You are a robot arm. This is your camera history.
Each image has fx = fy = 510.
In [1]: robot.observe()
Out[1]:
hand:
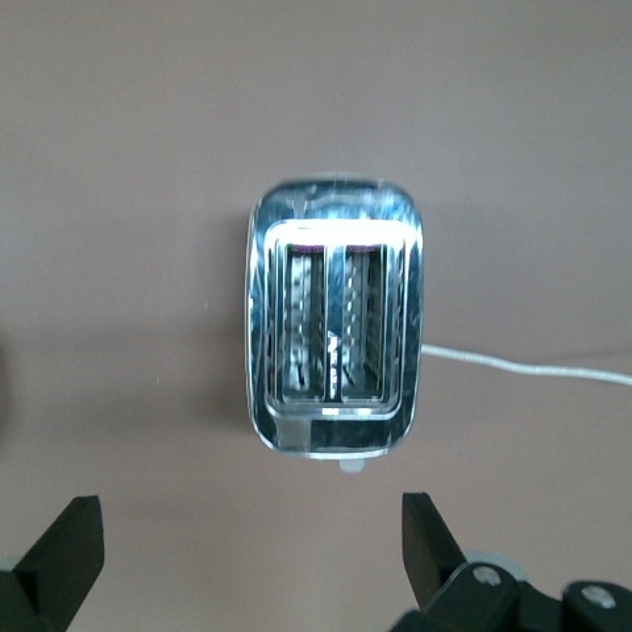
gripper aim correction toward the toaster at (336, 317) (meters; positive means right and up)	0.057, 0.027
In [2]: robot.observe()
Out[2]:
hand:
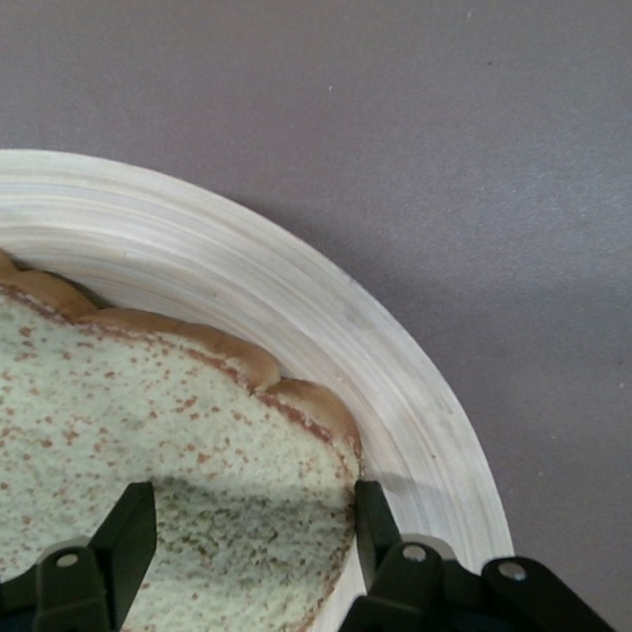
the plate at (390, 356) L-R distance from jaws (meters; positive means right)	0.039
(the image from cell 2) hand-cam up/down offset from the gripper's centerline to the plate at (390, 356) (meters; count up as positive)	0.052
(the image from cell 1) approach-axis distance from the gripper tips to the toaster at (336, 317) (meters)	0.288
